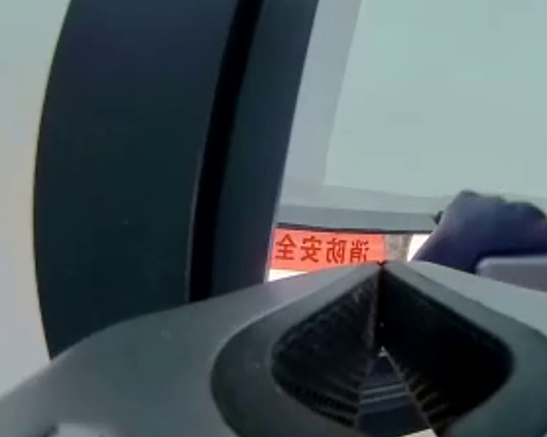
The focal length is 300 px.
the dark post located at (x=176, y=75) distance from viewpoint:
12.0 centimetres
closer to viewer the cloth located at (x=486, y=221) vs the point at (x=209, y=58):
The point at (x=209, y=58)
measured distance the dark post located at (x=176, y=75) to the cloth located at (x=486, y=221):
17.4 centimetres
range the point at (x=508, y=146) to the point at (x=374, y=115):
31.5 centimetres
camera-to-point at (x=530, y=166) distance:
48.9 centimetres
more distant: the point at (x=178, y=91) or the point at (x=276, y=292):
The point at (x=178, y=91)
